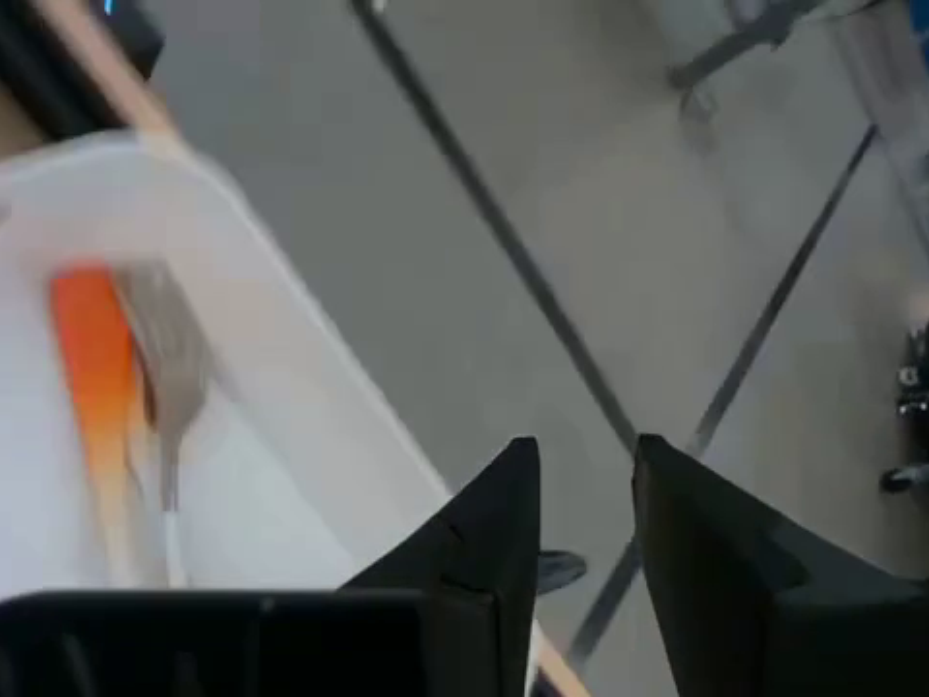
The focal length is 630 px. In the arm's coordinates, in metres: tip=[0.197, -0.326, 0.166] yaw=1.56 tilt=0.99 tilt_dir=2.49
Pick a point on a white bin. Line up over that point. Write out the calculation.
White bin: at (287, 523)
Going straight down, the gripper lands at: (255, 527)
Error right in the image ≈ 0.011 m
Error up in the image ≈ 0.002 m
Image right, in the arm's axes = (cos(yaw), sin(yaw)) = (cos(1.56), sin(1.56)) = (0.011, 1.000)
Image up, in the arm's axes = (-sin(yaw), cos(yaw)) = (-1.000, 0.011)
Move = error right * image right + error up * image up = 0.011 * (0.011, 1.000) + 0.002 * (-1.000, 0.011) = (-0.002, 0.011) m
Goal = tip + move = (0.197, -0.326) + (-0.002, 0.011) = (0.195, -0.315) m
Length of the move = sqrt((-0.002)^2 + 0.011^2) = 0.011 m
Lined up before moving (within 0.02 m)? 0.011 < 0.02, so yes
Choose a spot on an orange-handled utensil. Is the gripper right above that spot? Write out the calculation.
Orange-handled utensil: at (103, 419)
Going straight down, the gripper lands at: (255, 527)
Error right in the image ≈ -0.054 m
Error up in the image ≈ 0.029 m
Image right, in the arm's axes = (cos(yaw), sin(yaw)) = (cos(1.56), sin(1.56)) = (0.011, 1.000)
Image up, in the arm's axes = (-sin(yaw), cos(yaw)) = (-1.000, 0.011)
Move = error right * image right + error up * image up = -0.054 * (0.011, 1.000) + 0.029 * (-1.000, 0.011) = (-0.030, -0.054) m
Goal = tip + move = (0.197, -0.326) + (-0.030, -0.054) = (0.167, -0.380) m
Length of the move = sqrt((-0.030)^2 + (-0.054)^2) = 0.062 m
Lined up (within 0.02 m)? 0.062 >= 0.02, so no
